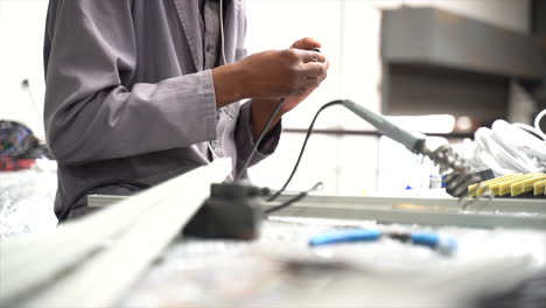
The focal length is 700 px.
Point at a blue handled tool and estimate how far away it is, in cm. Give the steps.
Location: (378, 235)
Opposite edges: (312, 237), (456, 243)
Size in pixels = sqrt((456 - 312)**2 + (243 - 237)**2) = 144 px
Physical size ~ 14.6 cm
Depth = focal length * physical size / size in pixels = 700 * 14.6 / 144 = 71.0 cm
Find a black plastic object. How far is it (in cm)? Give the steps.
Location: (229, 212)
Opposite edges: (183, 232), (267, 194)
Size in pixels = sqrt((267 - 183)**2 + (232 - 194)**2) = 92 px
Physical size ~ 9.9 cm
Depth = focal length * physical size / size in pixels = 700 * 9.9 / 92 = 75.3 cm
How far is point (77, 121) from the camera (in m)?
1.028
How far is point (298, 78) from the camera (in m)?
1.023
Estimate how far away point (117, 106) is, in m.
1.012
